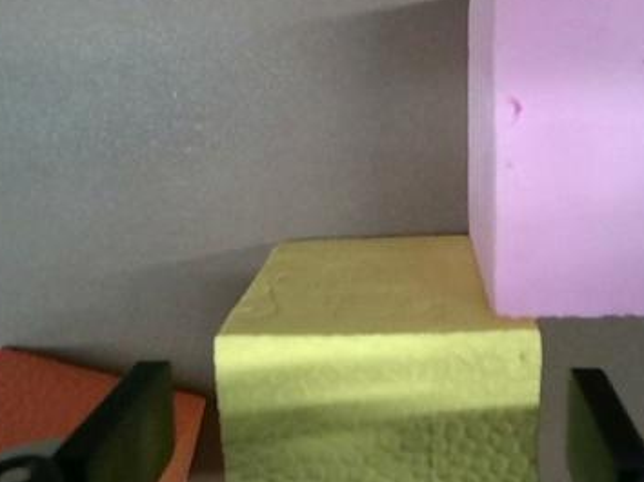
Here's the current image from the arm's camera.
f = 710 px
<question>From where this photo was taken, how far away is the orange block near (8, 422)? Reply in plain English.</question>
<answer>Along the camera's viewing axis, the orange block near (8, 422) is 16.4 centimetres out.</answer>
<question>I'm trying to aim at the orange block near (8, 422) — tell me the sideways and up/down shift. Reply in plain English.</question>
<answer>The horizontal and vertical correction to target the orange block near (8, 422) is 8.5 centimetres to the left and 0.4 centimetres down.</answer>
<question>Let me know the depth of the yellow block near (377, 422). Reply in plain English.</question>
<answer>Looking through the camera, the yellow block near (377, 422) is about 13.0 centimetres away.</answer>
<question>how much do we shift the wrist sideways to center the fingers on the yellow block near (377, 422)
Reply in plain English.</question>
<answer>The left-right offset of the yellow block near (377, 422) with respect to the end effector is 0.3 centimetres to the right.</answer>
